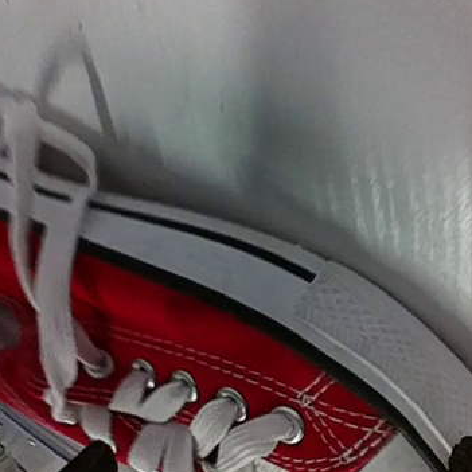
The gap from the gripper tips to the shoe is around two centimetres.
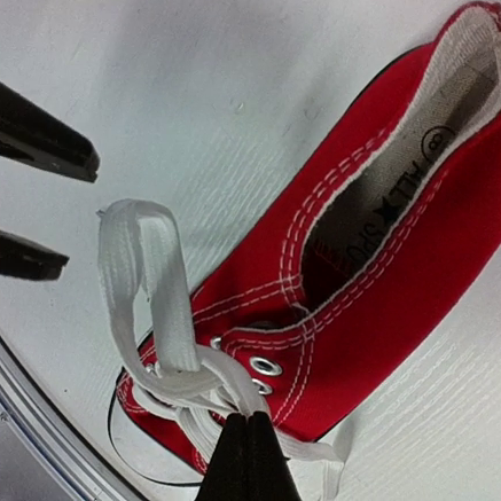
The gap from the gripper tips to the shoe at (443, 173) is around eight centimetres.
